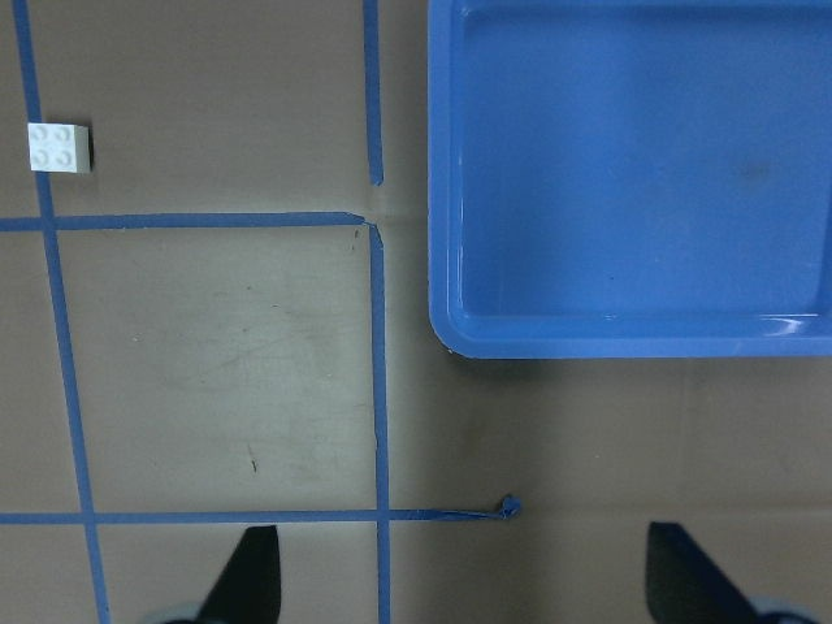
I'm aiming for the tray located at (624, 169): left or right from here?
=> Right, that's it.
